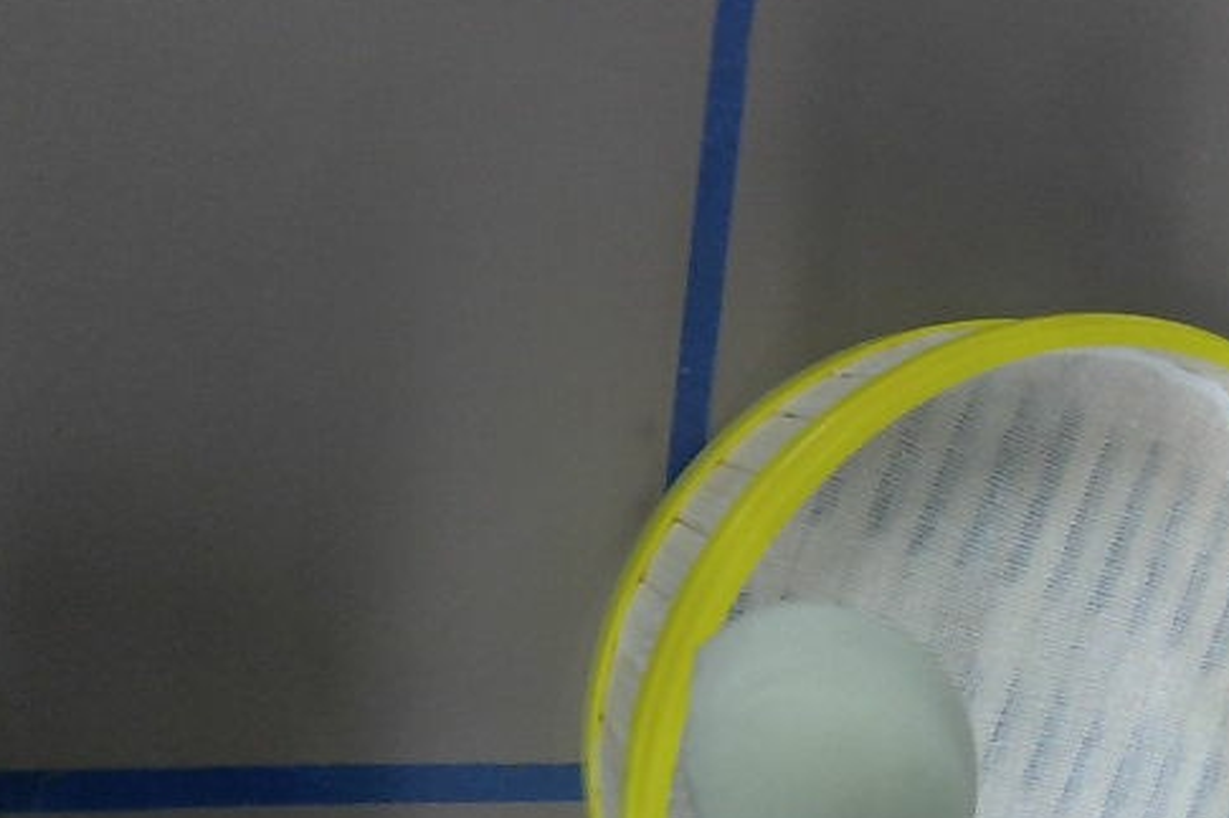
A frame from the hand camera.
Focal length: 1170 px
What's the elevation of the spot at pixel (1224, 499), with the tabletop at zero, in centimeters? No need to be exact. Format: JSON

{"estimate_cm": 4}

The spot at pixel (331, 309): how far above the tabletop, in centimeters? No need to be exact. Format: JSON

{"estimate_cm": 0}

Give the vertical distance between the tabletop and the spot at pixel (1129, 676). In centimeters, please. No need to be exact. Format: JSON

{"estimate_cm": 3}

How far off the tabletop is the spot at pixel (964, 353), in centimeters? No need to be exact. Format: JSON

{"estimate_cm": 6}

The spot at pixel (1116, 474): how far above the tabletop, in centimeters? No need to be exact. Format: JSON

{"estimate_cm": 3}

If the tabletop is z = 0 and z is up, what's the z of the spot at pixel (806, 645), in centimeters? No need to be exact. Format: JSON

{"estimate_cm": 14}

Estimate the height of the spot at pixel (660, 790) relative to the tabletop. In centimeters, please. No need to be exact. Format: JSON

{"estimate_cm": 6}

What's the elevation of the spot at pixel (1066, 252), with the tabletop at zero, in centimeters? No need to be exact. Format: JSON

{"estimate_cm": 0}

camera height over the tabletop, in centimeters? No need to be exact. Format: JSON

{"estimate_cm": 29}

